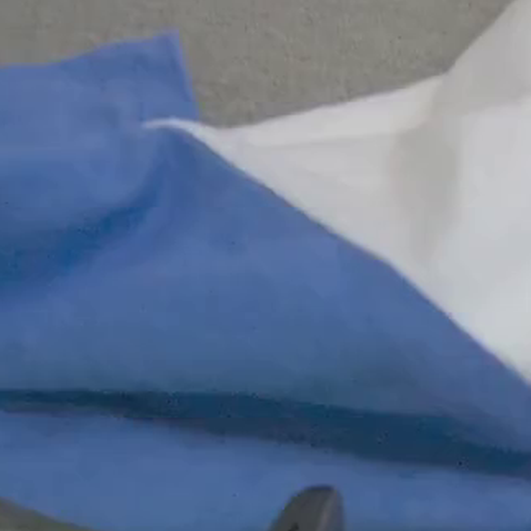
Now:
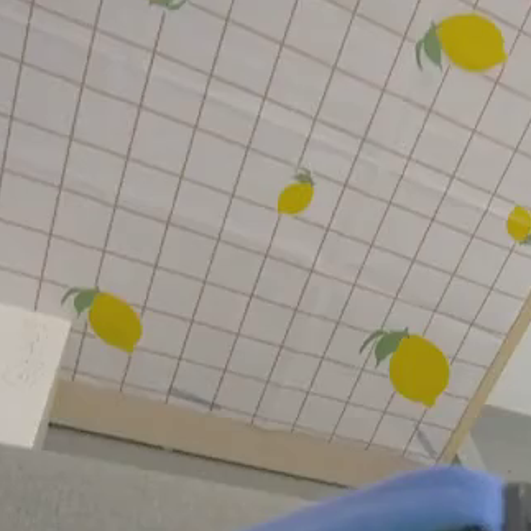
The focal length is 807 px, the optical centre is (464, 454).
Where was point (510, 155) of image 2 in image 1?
out of view
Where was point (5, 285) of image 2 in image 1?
out of view
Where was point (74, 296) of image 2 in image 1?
out of view
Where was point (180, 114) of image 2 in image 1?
out of view
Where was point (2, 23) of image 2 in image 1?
out of view
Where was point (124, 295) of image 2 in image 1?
out of view
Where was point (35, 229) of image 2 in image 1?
out of view
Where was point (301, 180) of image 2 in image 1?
out of view
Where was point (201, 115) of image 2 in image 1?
out of view
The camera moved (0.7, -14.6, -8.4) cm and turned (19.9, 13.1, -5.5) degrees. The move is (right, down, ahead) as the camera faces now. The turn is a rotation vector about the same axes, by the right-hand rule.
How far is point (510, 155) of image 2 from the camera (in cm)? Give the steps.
In image 1: out of view, so can't triangulate
Estimated depth ≈ 83.5 cm
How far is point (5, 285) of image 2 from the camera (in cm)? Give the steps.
In image 1: out of view, so can't triangulate
Estimated depth ≈ 80.5 cm
